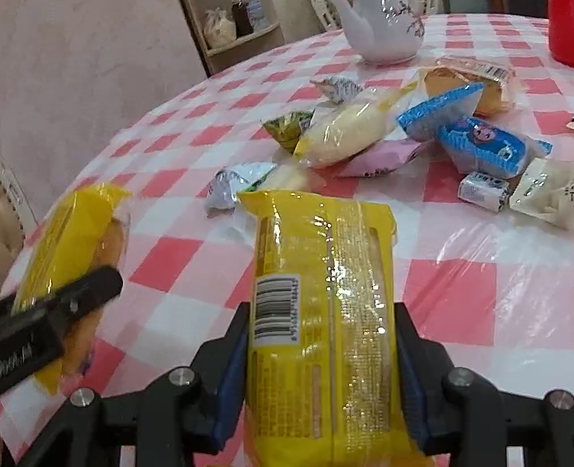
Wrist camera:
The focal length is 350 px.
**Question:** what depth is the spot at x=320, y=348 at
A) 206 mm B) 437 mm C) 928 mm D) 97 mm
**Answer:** D

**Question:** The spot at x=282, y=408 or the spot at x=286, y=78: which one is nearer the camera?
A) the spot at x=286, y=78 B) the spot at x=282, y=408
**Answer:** B

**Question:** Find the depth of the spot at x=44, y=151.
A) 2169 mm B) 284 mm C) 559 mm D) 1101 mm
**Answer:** D

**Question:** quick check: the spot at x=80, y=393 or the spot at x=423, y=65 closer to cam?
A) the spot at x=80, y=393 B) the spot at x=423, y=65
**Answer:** A

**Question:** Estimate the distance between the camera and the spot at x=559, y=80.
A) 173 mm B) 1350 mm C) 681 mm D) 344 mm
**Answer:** D

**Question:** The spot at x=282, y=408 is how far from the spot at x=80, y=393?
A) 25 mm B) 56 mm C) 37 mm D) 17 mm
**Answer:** B

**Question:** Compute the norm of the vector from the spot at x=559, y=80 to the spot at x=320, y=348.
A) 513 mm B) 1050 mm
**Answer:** A

